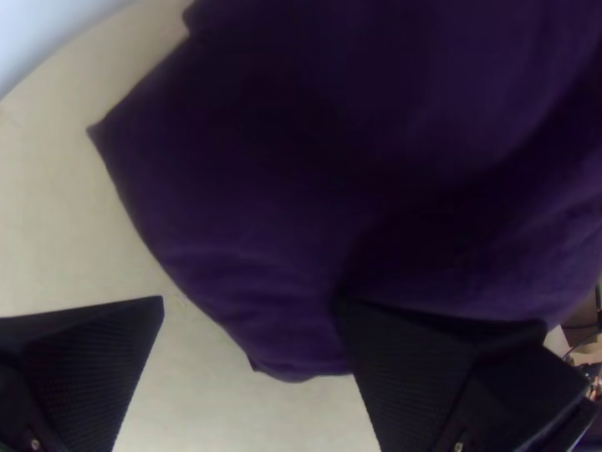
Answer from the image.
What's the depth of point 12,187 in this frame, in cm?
14.3 centimetres
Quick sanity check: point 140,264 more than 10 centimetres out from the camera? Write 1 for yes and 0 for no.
1
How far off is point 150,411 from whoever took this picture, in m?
0.141 metres
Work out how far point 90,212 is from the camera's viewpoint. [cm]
16.7 centimetres
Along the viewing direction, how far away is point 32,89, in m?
0.169 metres
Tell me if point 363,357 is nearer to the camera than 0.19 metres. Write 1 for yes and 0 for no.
1
